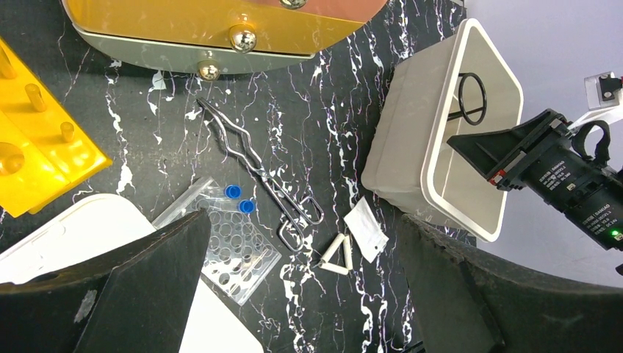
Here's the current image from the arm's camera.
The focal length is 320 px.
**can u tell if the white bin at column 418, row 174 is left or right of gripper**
Right

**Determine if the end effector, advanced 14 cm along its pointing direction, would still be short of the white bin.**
Yes

